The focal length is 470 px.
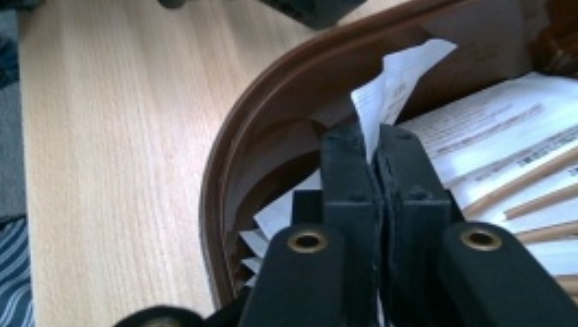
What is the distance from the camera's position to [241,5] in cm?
20.4

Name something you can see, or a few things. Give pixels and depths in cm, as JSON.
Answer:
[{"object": "white paper packet", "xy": [398, 86], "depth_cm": 11.0}]

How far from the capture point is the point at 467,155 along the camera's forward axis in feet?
0.401

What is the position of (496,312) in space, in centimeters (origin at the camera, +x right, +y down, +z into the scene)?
(2.5, 1.8, 5.5)

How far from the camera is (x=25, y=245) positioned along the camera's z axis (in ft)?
0.926

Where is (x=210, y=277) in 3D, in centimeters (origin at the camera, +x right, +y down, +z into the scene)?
(-1.6, 2.3, 9.9)

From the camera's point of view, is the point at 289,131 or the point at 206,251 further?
the point at 289,131

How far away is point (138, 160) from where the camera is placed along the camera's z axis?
189mm

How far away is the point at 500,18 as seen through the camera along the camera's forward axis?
122mm

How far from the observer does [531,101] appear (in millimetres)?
132

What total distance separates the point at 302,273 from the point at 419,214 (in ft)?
0.078

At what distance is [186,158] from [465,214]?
109 millimetres

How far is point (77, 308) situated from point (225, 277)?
0.318ft

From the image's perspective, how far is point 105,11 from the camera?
22.0 cm

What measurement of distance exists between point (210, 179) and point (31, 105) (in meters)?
0.142

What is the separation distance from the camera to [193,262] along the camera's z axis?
169 millimetres

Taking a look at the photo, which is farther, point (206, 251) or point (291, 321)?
point (206, 251)

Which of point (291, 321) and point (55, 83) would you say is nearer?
point (291, 321)
